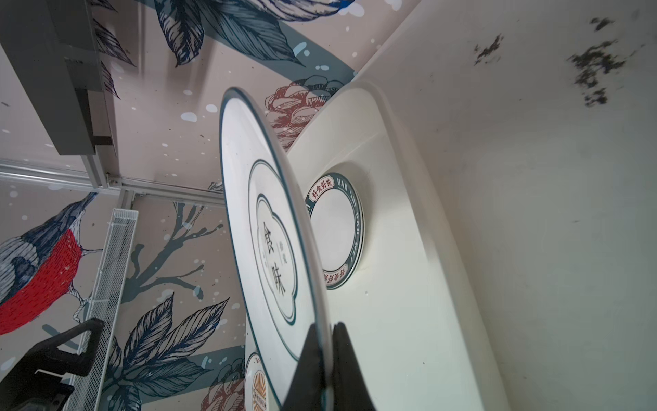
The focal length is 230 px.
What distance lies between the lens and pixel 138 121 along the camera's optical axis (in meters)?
0.512

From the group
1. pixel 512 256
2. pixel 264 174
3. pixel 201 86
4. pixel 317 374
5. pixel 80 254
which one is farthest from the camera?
pixel 80 254

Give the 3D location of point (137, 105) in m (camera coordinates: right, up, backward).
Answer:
(-0.393, 0.186, -0.475)

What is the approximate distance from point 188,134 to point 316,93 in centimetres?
33.3

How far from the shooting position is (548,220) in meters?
0.187

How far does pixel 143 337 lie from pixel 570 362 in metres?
0.854

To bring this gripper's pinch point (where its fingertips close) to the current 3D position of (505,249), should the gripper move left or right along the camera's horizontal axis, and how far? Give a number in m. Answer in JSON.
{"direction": "right", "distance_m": 0.161}

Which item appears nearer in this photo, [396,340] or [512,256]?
[512,256]

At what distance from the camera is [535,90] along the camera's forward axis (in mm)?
206

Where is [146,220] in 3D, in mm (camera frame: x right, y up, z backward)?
(-561, -52, -714)

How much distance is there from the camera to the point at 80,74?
231 millimetres

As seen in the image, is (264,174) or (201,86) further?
(201,86)

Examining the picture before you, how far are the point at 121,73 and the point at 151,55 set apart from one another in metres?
0.079

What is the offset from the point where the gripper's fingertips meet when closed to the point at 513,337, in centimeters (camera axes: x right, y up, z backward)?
(15.7, -5.6, -9.8)

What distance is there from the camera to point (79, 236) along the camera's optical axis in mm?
617

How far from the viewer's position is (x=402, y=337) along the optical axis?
273mm

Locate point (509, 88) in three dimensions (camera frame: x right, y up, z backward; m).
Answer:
(0.176, 0.102, -0.222)

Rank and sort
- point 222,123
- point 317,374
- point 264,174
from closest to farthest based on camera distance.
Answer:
point 317,374, point 264,174, point 222,123

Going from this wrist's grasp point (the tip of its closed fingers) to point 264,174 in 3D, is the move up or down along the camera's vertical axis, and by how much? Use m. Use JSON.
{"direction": "up", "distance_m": 0.065}

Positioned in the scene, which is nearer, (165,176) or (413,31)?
(413,31)

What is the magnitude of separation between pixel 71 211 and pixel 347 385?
2.943ft

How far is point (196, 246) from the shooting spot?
2.527 feet

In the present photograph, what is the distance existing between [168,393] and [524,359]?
818mm

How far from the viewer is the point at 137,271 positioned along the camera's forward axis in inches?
26.16

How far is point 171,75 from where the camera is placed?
0.423 meters

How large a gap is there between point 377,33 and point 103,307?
84.1cm

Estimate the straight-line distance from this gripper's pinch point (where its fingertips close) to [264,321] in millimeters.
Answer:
95
